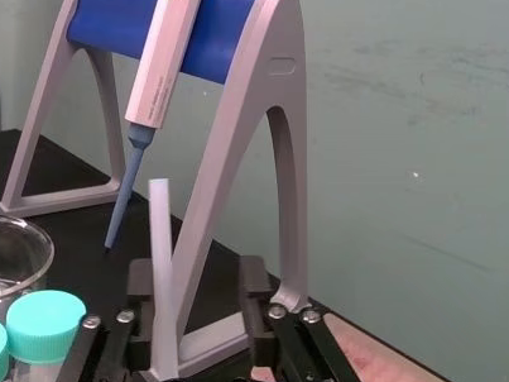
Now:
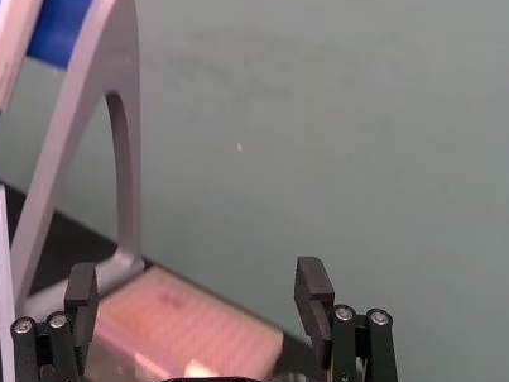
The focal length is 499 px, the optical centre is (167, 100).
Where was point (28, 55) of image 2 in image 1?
[182, 70]
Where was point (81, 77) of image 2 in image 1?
[242, 89]
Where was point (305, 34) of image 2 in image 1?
[500, 39]
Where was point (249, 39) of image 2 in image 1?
[426, 49]
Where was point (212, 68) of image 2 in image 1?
[380, 85]
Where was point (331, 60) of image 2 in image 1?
out of view
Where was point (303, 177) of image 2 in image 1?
[504, 213]
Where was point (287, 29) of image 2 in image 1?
[475, 35]
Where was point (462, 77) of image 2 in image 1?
out of view
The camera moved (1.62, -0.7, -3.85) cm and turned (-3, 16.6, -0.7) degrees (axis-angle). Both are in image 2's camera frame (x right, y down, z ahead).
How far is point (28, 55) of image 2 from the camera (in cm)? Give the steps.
Match in image 1: (182, 70)
Lens distortion: small
Without the rotation = (182, 70) rotated by (3, -16.6, 0.7) degrees = (35, 41)
Parallax in y = 41 - 55 = -14 px
Pixels from centre = 41 - 100 = -59 px
Depth = (focal length · move down - pixels from centre · move ahead) / parallax = (499 · (-0.7) - (-59) · (-3.85)) / (-14) = (-349.3 - 227.15) / (-14) = -576.45 / (-14) = 41.2 cm
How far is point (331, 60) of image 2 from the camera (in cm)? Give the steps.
Match in image 1: out of view, so can't triangulate
Estimated depth ≈ 66.5 cm
